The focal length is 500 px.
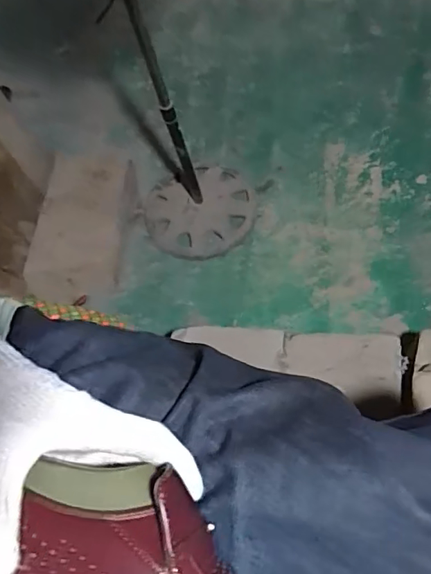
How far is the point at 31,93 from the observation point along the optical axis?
1702 millimetres

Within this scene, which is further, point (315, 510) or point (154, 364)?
point (154, 364)

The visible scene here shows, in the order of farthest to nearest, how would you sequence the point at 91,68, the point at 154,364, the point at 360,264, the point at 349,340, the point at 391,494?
the point at 91,68, the point at 360,264, the point at 349,340, the point at 154,364, the point at 391,494

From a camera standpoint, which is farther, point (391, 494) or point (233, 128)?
point (233, 128)

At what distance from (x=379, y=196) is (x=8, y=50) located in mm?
1259

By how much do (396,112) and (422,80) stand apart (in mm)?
152

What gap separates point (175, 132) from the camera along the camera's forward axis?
3.642ft

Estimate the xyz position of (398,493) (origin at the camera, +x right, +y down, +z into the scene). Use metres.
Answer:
(0.115, 0.127, 0.298)

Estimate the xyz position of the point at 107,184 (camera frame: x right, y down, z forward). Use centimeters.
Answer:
(-26.7, -27.8, 139.7)

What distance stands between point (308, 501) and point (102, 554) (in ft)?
0.396

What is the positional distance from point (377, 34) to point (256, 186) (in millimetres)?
707

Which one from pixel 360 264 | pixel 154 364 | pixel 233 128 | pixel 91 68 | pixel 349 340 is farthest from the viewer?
pixel 91 68

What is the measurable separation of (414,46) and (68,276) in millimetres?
1203

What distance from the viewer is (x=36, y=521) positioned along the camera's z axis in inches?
11.63

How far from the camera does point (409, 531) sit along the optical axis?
291 mm

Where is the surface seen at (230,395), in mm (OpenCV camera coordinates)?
(15, 78, 375)

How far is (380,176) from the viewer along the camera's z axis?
133.1 cm

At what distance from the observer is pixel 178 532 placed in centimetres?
29.3

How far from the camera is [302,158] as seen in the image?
138.3 cm

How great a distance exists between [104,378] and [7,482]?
115 millimetres

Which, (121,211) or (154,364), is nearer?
(154,364)

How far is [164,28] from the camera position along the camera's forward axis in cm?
166.1

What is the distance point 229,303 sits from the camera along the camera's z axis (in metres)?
1.275
